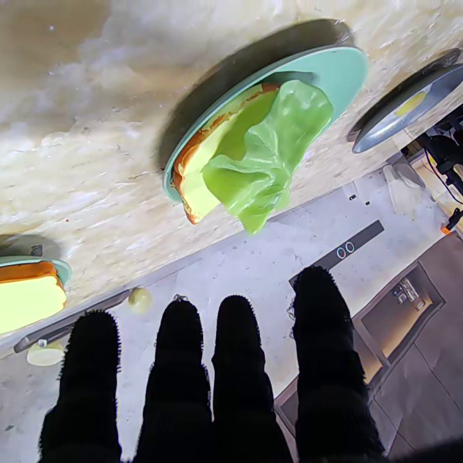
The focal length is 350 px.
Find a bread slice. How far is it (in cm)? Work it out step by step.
Position in the image: (241, 114)
Endpoints: (195, 132), (241, 157)
Apparent span = √((241 - 195)² + (157 - 132)²) = 52 px
True span ≈ 3.2 cm
Depth = focal length × true span / apparent span = 350 × 3.2 / 52 = 21.5 cm
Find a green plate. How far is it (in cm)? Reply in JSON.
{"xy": [329, 66], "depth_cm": 23.6}
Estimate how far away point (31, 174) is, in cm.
19.7
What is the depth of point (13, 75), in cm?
13.6
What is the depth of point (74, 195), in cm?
24.1
